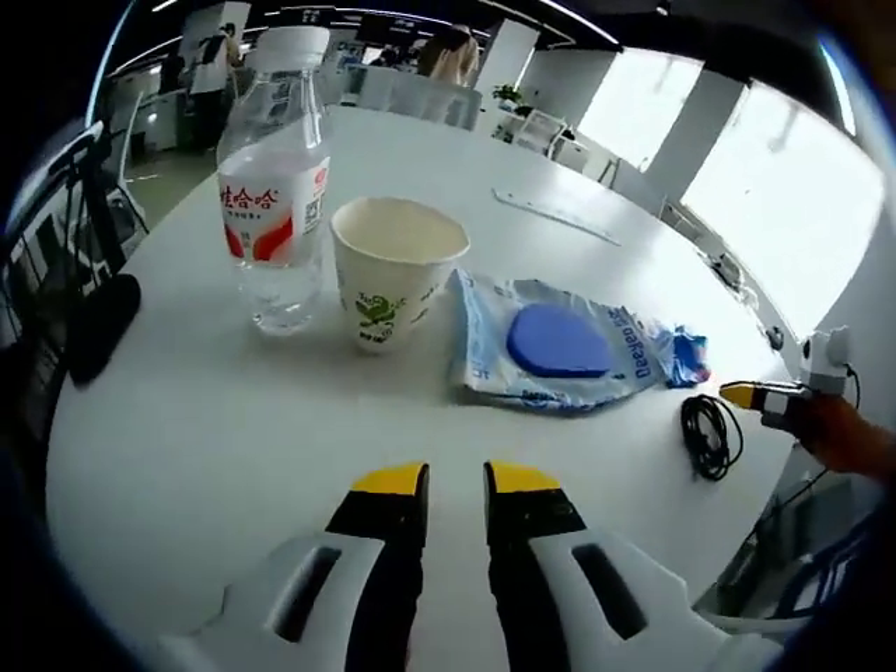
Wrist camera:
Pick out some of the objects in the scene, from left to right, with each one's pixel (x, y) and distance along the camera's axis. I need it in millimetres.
clear plastic water bottle: [273, 154], 88 mm
white paper cup: [394, 256], 182 mm
blue wet wipes pack: [487, 307], 233 mm
green potted plant: [508, 95], 2632 mm
white ruler: [546, 210], 474 mm

